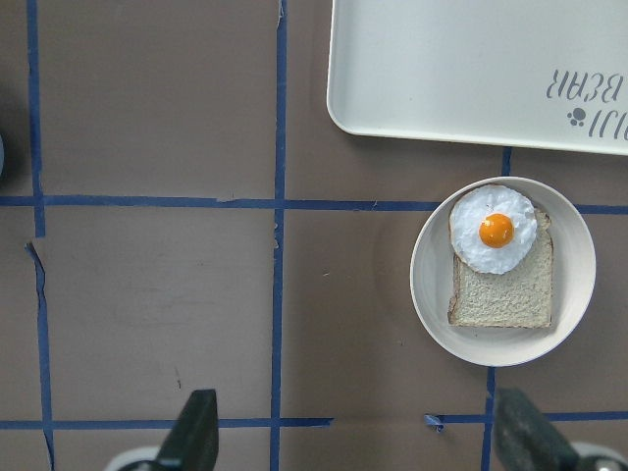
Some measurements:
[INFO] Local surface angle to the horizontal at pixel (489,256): 8 degrees
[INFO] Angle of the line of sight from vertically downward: 7 degrees
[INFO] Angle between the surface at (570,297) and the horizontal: 42 degrees
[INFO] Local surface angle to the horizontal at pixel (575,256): 41 degrees
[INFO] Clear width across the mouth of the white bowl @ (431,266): 18.9 cm
